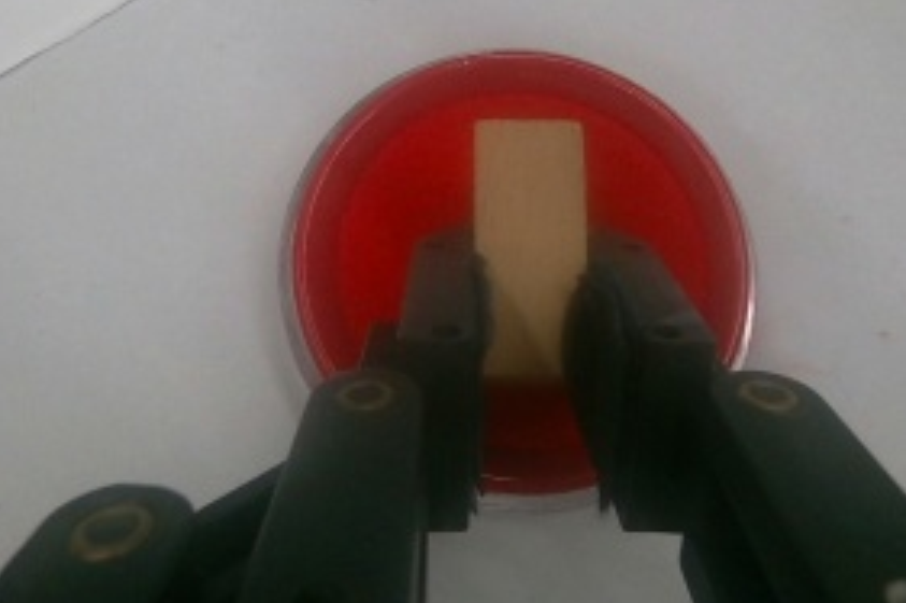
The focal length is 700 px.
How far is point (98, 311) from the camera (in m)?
0.123
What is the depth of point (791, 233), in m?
0.136
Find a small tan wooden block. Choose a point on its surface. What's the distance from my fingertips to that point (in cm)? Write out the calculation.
Where the fingertips would meet: at (525, 308), depth: about 11.2 cm
Small tan wooden block: at (530, 149), depth: about 9.5 cm
Forward = object depth - fingertip depth = 9.5 - 11.2 = -1.7 cm
Right of the fingertips: about -0.1 cm
Down from the fingertips: about -2.2 cm
Straight-line distance = sqrt(forward^2 + right^2 + down^2) = sqrt((-1.7)^2 + (-0.1)^2 + (-2.2)^2) = 2.8 cm
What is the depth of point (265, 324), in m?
0.125
